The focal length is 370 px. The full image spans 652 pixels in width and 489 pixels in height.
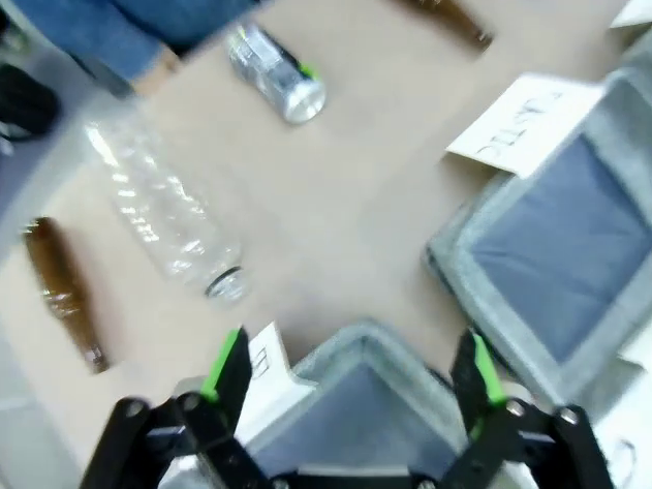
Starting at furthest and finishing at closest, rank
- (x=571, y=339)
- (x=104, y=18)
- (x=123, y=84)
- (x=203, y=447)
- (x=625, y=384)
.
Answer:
(x=123, y=84), (x=104, y=18), (x=571, y=339), (x=625, y=384), (x=203, y=447)

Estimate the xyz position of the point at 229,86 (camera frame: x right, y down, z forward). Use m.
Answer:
(-0.108, -0.179, 0.390)

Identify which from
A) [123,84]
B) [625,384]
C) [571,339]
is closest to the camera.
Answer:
[625,384]

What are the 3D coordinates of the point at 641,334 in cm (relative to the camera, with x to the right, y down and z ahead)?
(31.1, 8.7, 26.7)

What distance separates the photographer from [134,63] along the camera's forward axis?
0.446 m

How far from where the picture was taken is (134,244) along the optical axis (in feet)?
1.250

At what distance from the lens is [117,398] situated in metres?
0.364

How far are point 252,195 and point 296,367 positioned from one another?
0.599 feet

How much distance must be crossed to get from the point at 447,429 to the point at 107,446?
0.318 meters

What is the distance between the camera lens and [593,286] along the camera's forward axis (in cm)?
32.2

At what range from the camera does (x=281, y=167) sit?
373 mm

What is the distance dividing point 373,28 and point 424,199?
0.691 ft

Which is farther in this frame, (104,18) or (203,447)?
(104,18)

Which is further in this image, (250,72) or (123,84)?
(123,84)

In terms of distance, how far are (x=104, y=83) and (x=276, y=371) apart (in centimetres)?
156.9

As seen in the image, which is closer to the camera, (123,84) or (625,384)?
(625,384)

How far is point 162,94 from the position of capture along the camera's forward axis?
0.398m

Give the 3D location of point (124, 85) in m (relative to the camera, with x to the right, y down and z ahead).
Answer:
(-0.838, -0.667, 1.310)

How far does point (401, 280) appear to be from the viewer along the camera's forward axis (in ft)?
1.148

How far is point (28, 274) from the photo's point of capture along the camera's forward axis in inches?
15.51

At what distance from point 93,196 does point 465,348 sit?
1.432 feet

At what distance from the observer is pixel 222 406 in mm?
105

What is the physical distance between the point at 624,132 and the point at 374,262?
0.316 m
